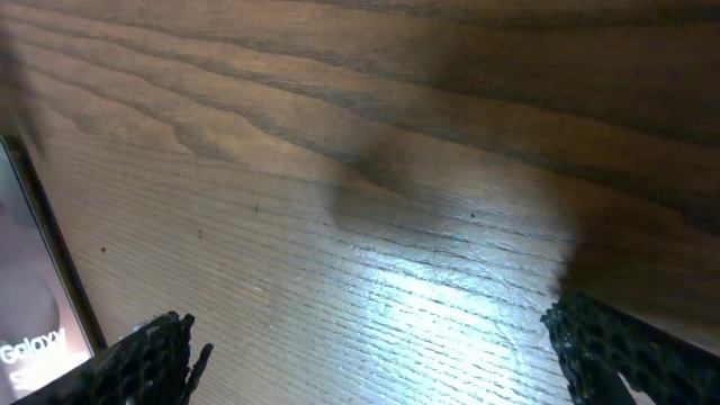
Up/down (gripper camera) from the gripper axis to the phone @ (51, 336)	Down
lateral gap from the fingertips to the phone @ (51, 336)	Left: 0.191 meters
